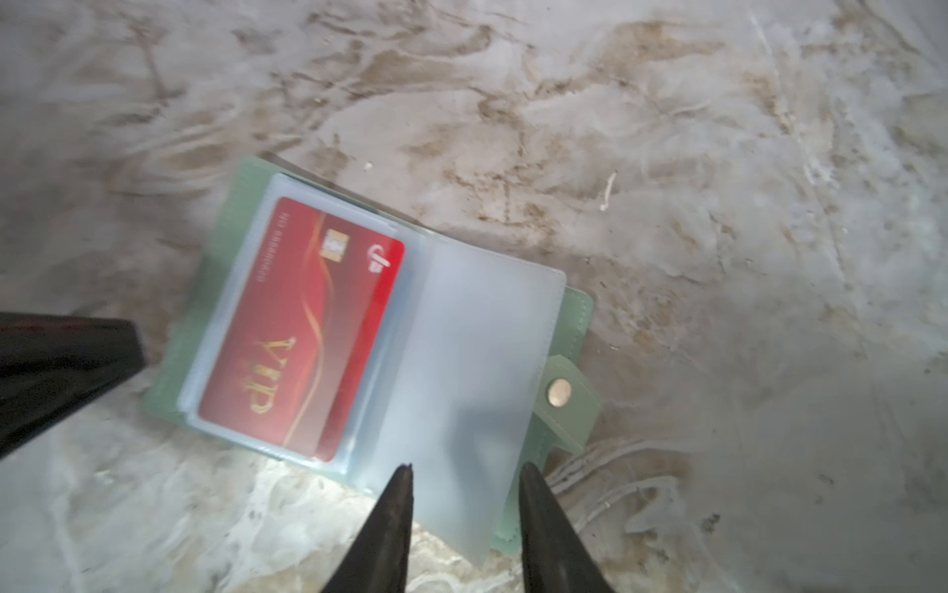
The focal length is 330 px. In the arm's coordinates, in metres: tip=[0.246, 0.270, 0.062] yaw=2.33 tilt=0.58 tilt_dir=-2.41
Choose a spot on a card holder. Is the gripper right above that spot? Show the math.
Card holder: pixel (577, 321)
Spot straight below the gripper: (461, 443)
Gap right in the image ≈ 0.051 m
Gap up in the image ≈ 0.044 m
Image right, in the arm's axes = (cos(yaw), sin(yaw)) = (cos(2.33), sin(2.33)) = (-0.688, 0.725)
Image up, in the arm's axes = (-sin(yaw), cos(yaw)) = (-0.725, -0.688)
Move = gap right · image right + gap up · image up = 0.051 · (-0.688, 0.725) + 0.044 · (-0.725, -0.688) = (-0.067, 0.007) m
Target = tip + move = (0.246, 0.270) + (-0.067, 0.007) = (0.179, 0.277) m
Length of the move = √((-0.067)² + 0.007²) = 0.067 m
Lined up (within 0.02 m)? 0.067 ≥ 0.02, so no
